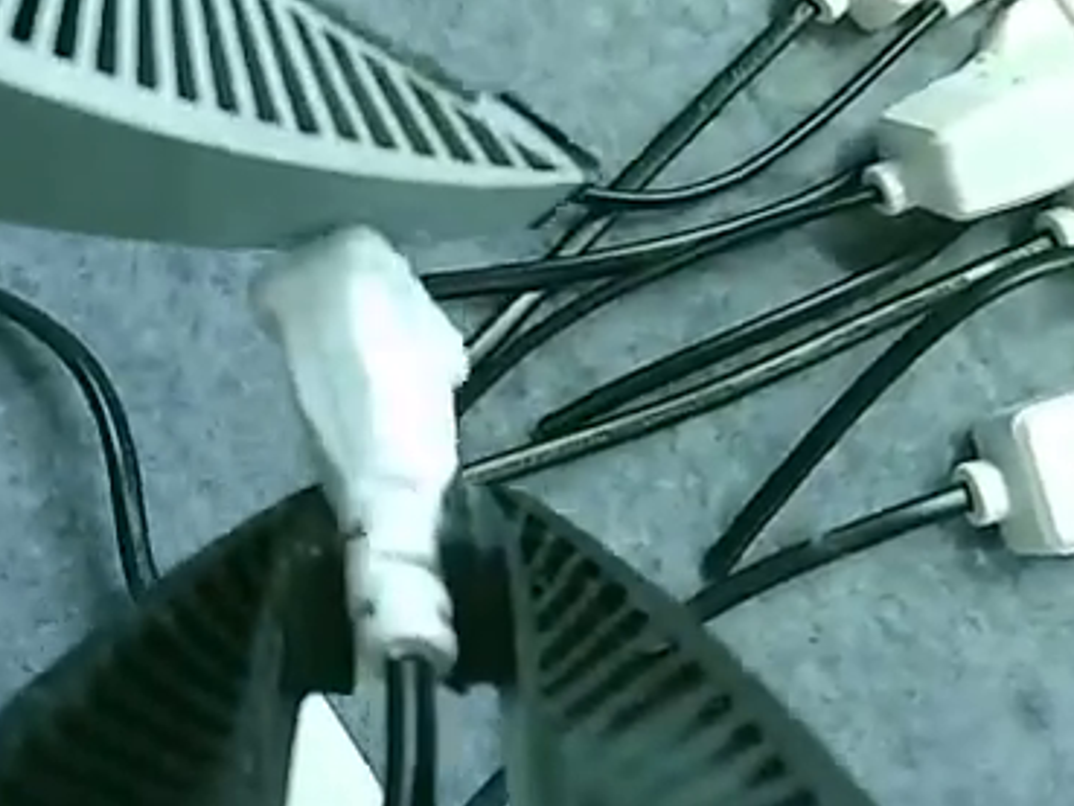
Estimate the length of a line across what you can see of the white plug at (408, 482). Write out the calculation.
Physical span ≈ 3.8 cm
Edges: (333, 233), (456, 642)
Apparent span = √((456 - 333)² + (642 - 233)²) = 427 px
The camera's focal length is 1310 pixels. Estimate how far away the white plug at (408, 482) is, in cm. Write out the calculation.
Distance = focal length × physical span / apparent span = 1310 × 3.8 / 427 = 11.7 cm
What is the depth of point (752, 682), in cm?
9.7
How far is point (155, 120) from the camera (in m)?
0.10
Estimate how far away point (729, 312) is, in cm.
25.2
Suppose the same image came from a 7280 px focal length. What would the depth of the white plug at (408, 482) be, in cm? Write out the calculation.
Distance = focal length × physical span / apparent span = 7280 × 3.8 / 427 = 64.8 cm
